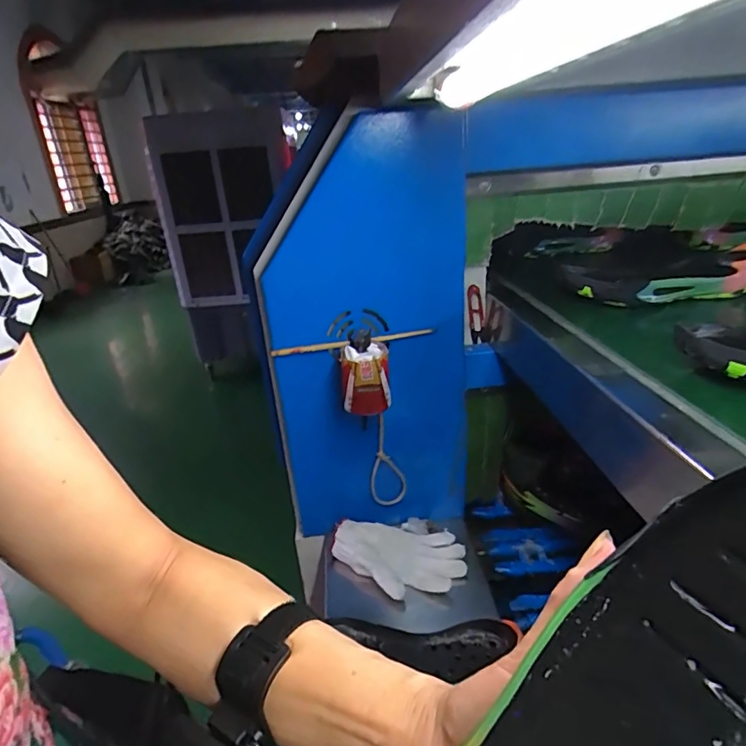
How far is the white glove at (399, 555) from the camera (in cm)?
75.0
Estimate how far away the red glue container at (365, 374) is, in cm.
69.4
